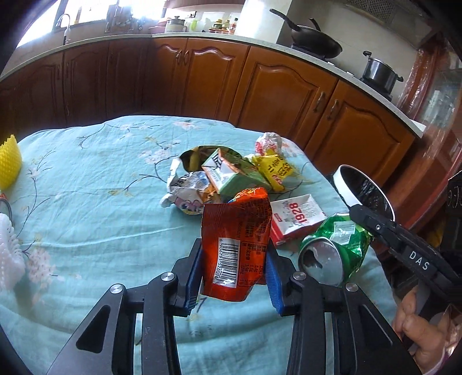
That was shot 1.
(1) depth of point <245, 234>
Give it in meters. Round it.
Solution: 0.10 m.
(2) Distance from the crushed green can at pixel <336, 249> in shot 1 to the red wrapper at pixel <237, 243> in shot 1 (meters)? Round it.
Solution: 0.09 m.
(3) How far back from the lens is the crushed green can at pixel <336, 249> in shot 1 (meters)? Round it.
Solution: 0.13 m.
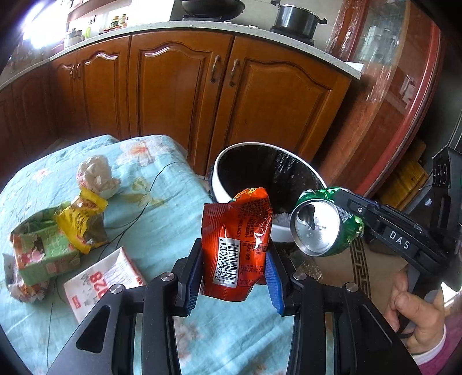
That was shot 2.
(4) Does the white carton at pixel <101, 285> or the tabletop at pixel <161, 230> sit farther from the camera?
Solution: The tabletop.
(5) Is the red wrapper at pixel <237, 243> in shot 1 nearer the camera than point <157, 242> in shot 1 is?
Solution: Yes.
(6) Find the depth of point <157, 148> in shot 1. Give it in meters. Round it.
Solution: 0.29 m.
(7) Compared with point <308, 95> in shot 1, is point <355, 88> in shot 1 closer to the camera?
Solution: Yes.
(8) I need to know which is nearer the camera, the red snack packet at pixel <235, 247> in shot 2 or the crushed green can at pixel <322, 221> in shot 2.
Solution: The red snack packet.
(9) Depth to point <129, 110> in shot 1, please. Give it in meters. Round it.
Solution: 1.19 m.
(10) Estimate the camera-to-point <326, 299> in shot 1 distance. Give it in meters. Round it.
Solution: 0.06 m.
